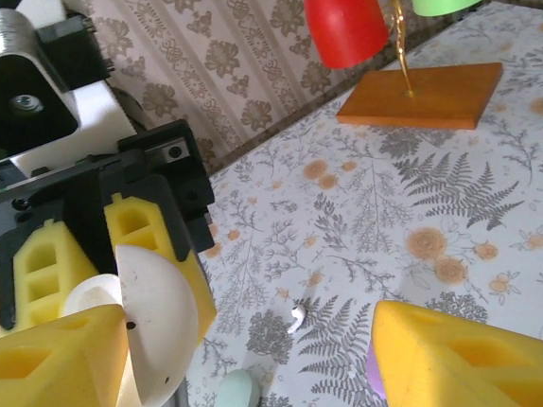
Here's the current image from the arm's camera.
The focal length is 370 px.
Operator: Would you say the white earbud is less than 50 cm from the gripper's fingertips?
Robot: Yes
